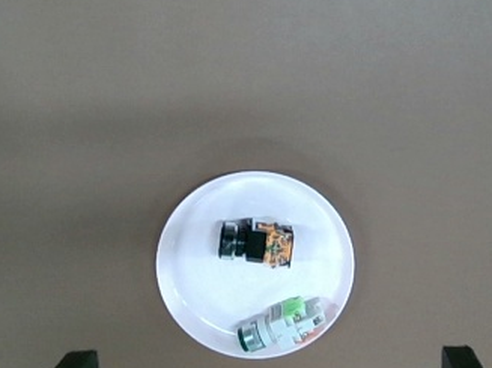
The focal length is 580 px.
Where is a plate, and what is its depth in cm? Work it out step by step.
Position in the image: (209, 292)
Endpoints: (157, 265), (352, 265)
Apparent size = 352 - 157 = 195 px
True size ≈ 18.3 cm
Distance = focal length * true size / apparent size = 580 * 18.3 / 195 = 54.4 cm
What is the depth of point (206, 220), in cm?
54.8
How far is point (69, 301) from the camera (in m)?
0.558
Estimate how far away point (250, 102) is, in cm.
53.4
